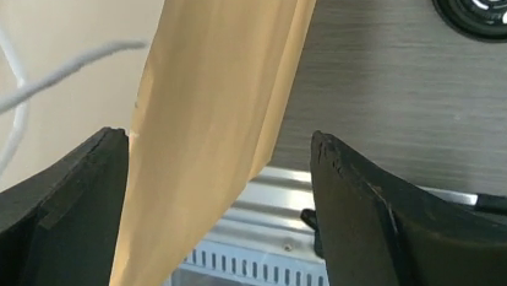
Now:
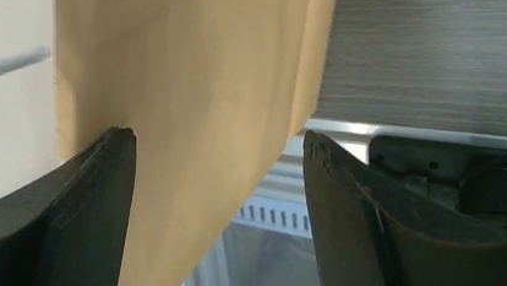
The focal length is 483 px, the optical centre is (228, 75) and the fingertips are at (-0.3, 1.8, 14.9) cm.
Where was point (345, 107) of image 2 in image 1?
[297, 157]
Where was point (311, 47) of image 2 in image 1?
[275, 96]
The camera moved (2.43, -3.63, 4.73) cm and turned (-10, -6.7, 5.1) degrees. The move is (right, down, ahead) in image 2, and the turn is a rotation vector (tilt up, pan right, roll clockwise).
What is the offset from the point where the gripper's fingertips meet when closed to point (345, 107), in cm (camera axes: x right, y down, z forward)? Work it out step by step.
Same point in image 1: (297, 157)
Lens distortion: small
Without the rotation = (297, 157) rotated by (10, 6.7, -5.1) degrees = (358, 64)
Shift in y = 64 - 107 = -43 px
Pixels from centre = 64 - 75 = -11 px
Depth = (focal length * move down - pixels from centre * move ahead) / shift = (483 * (-3.63) - (-11) * 4.73) / (-43) = (-1753.29 - (-52.03)) / (-43) = -1701.26 / (-43) = 39.6 cm
Right of the camera = (x - centre x) * depth / focal length = (345 - 228) * 39.6 / 483 = 9.6 cm
Down from the camera = (y - centre y) * depth / focal length = (107 - 75) * 39.6 / 483 = 2.6 cm
Offset = (right, down, depth) - fingertips = (9.6, 2.6, 39.6) - (-0.3, 1.8, 14.9) = (9.9, 0.8, 24.7) cm
Would closing now pinch that exact spot? no
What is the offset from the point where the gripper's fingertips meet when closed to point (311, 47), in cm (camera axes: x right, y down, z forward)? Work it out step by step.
Same point in image 1: (275, 96)
Lens distortion: small
Without the rotation = (275, 96) rotated by (10, 6.7, -5.1) degrees = (332, 4)
Shift in y = 4 - 47 = -43 px
Pixels from centre = 4 - 75 = -71 px
Depth = (focal length * move down - pixels from centre * move ahead) / shift = (483 * (-3.63) - (-71) * 4.73) / (-43) = (-1753.29 - (-335.83)) / (-43) = -1417.46 / (-43) = 33.0 cm
Right of the camera = (x - centre x) * depth / focal length = (311 - 228) * 33.0 / 483 = 5.7 cm
Down from the camera = (y - centre y) * depth / focal length = (47 - 75) * 33.0 / 483 = -1.9 cm
Offset = (right, down, depth) - fingertips = (5.7, -1.9, 33.0) - (-0.3, 1.8, 14.9) = (6.0, -3.7, 18.1) cm
Would closing now pinch that exact spot? no
